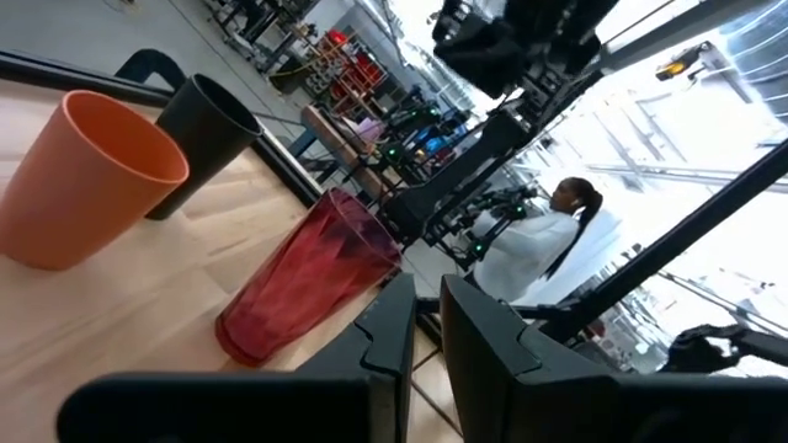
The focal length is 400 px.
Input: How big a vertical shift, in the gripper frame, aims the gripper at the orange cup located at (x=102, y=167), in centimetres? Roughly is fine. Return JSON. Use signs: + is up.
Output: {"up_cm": 1}
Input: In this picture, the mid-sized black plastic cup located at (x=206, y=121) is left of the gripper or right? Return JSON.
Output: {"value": "left"}
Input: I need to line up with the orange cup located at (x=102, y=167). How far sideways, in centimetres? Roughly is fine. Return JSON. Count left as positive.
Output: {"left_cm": 17}
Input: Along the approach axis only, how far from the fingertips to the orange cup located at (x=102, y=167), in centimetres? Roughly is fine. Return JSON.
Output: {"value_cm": 12}
